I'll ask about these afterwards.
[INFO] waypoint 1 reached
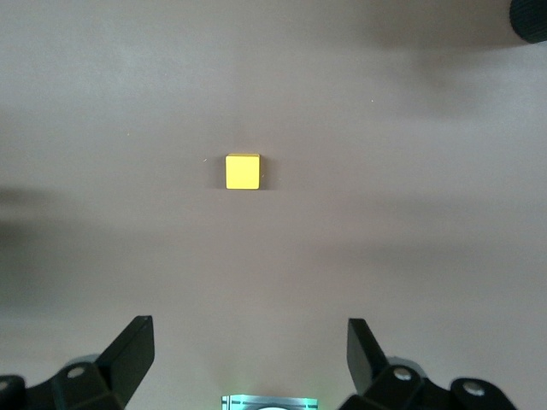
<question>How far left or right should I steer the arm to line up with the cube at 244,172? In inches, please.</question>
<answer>left 1.3</answer>
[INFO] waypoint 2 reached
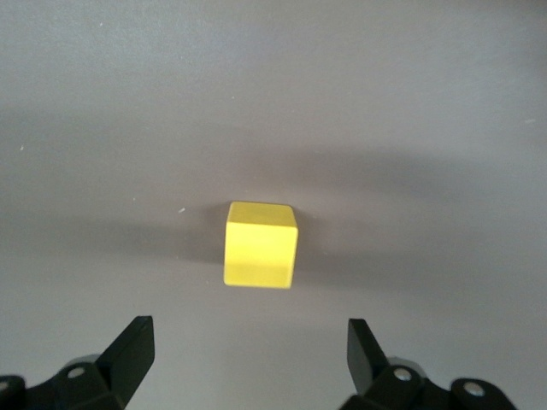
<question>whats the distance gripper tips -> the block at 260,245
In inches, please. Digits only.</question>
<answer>2.9</answer>
